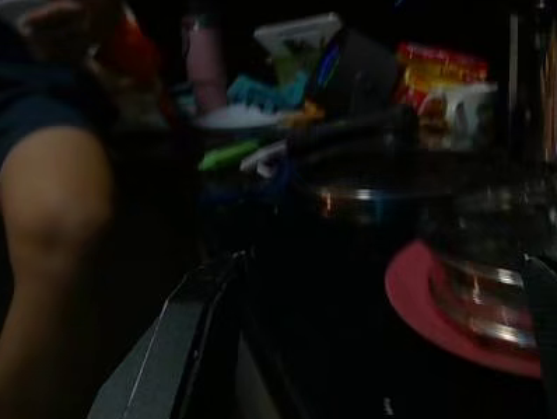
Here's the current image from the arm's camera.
The surface at x=111, y=62 — depth?
Answer: 1014 millimetres
Give the depth of the surface at x=7, y=220 relative to the camera.
Answer: 696 millimetres
Is the surface at x=554, y=160 in front of the surface at x=448, y=334, as seen from the camera? Reply YES or NO.
Answer: NO
How far is the surface at x=448, y=334 to the surface at x=60, y=286?
Answer: 500 millimetres
Which of these is closer to the viewer: the surface at x=192, y=17 or the surface at x=60, y=286?
Answer: The surface at x=60, y=286
Say the depth of the surface at x=335, y=194.
Answer: 561 millimetres
